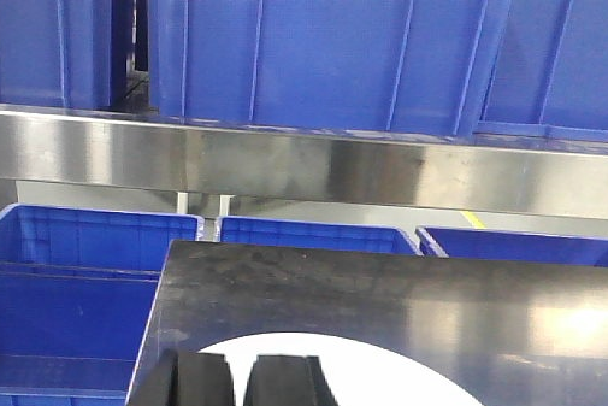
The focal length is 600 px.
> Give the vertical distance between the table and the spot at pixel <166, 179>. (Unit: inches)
about 2.3 inches
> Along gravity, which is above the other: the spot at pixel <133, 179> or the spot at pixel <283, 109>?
the spot at pixel <283, 109>
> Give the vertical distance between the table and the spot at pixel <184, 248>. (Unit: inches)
about 0.0 inches
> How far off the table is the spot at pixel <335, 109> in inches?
about 4.5 inches
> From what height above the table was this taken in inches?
about 8.5 inches
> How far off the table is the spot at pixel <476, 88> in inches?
about 5.6 inches
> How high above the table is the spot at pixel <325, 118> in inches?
about 4.2 inches
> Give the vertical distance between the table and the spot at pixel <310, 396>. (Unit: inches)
about 6.2 inches
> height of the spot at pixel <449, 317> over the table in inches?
about 0.0 inches
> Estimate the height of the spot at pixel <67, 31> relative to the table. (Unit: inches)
about 6.7 inches
